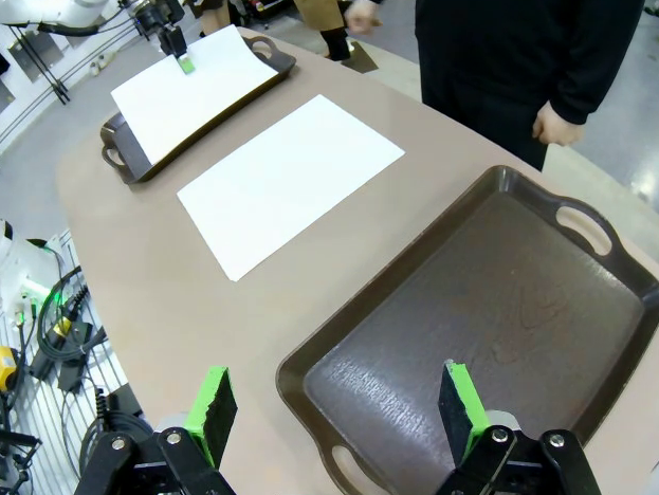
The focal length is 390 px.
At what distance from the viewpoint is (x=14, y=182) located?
265.5 centimetres

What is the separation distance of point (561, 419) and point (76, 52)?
4530 mm

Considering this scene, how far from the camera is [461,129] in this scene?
521 millimetres

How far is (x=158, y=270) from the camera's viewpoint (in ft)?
1.889

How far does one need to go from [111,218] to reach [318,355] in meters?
0.480

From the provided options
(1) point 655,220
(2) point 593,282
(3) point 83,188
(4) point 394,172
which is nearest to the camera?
(2) point 593,282

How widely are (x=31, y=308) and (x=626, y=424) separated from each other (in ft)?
3.371

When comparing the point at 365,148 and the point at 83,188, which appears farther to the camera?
the point at 83,188

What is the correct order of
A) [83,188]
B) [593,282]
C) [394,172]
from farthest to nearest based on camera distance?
[83,188] → [394,172] → [593,282]

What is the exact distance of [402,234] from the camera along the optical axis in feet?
1.538

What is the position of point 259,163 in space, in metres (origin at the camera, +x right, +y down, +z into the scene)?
(-0.112, -0.135, 0.603)

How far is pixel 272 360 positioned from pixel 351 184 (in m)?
0.260

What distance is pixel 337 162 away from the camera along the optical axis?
56.6 cm

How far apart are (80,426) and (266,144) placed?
58.9cm

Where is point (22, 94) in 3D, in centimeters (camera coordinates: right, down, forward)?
(-319.4, -163.4, 287.5)

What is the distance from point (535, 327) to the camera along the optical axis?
0.357 meters

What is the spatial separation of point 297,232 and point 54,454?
609mm

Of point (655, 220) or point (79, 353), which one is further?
point (655, 220)

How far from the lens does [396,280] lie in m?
0.429

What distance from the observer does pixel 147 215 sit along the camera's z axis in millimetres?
642

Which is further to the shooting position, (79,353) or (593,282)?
(79,353)

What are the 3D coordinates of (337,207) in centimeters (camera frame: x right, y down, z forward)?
(1.2, -5.4, 52.2)

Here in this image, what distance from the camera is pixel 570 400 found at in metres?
0.306
